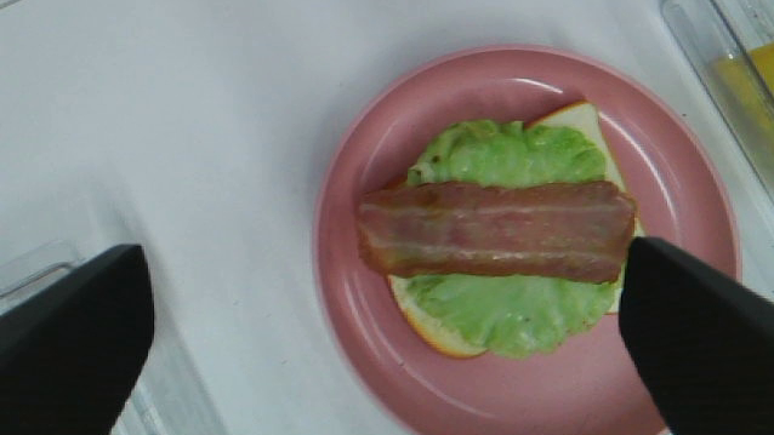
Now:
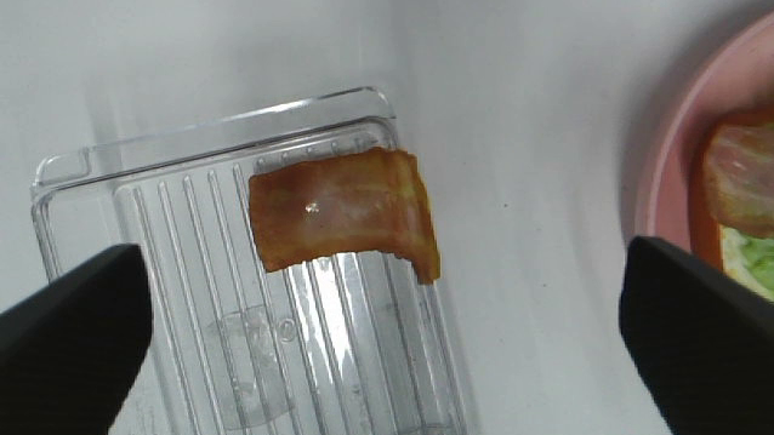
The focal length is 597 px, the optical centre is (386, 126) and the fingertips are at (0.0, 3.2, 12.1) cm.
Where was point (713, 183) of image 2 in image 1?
[366, 242]
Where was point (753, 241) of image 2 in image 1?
[414, 280]
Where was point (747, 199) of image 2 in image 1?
[394, 248]
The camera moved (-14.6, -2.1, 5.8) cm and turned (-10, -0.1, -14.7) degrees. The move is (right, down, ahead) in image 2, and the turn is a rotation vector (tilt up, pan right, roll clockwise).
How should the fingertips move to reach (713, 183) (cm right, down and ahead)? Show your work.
Match in image 1: (366, 242)
Lens distortion: small
Without the rotation = (366, 242) rotated by (10, 0.1, 14.7) degrees = (352, 129)
Disparity in x = 352 - 713 = -361 px
Pixels from centre = 352 - 386 = -34 px
Depth = (focal length · move right - pixels from centre · move ahead) / disparity = (597 · (-14.6) - (-34) · 5.8) / (-361) = (-8716.2 - (-197.2)) / (-361) = -8519 / (-361) = 23.6 cm
Right of the camera = (x - centre x) · depth / focal length = (713 - 386) · 23.6 / 597 = 12.9 cm
Down from the camera = (y - centre y) · depth / focal length = (183 - 126) · 23.6 / 597 = 2.3 cm
Offset = (right, down, depth) - fingertips = (12.9, 2.3, 23.6) - (0.0, 3.2, 12.1) = (12.9, -0.9, 11.5) cm
Is that point where the fingertips would close? no
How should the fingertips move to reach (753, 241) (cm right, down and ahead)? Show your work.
Match in image 1: (414, 280)
Lens distortion: small
Without the rotation = (414, 280) rotated by (10, 0.1, 14.7) degrees = (388, 176)
Disparity in x = 388 - 753 = -365 px
Pixels from centre = 388 - 386 = 2 px
Depth = (focal length · move right - pixels from centre · move ahead) / disparity = (597 · (-14.6) - 2 · 5.8) / (-365) = (-8716.2 - 11.6) / (-365) = -8727.8 / (-365) = 23.9 cm
Right of the camera ≈ 14.5 cm
Down from the camera ≈ 4.6 cm
Offset = (right, down, depth) - fingertips = (14.5, 4.6, 23.9) - (0.0, 3.2, 12.1) = (14.5, 1.4, 11.8) cm
Is that point where the fingertips would close? no
